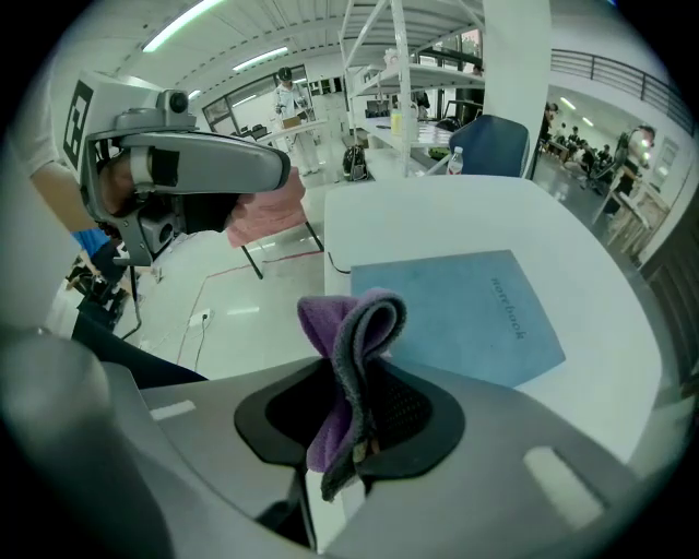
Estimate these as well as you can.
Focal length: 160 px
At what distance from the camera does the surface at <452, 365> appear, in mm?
Estimated at 114mm.
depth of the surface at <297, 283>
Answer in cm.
101.0cm.
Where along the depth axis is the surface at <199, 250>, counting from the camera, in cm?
It's 145.0cm away.
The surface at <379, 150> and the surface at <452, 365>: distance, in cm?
Estimated: 289.6cm.
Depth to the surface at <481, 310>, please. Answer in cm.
Approximately 13.9cm.
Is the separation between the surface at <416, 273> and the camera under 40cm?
yes
